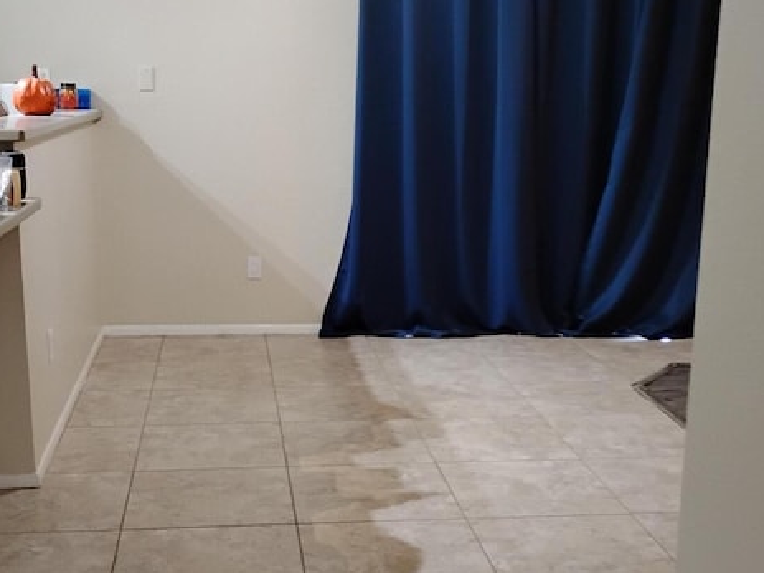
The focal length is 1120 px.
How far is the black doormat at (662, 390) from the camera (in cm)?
457.8
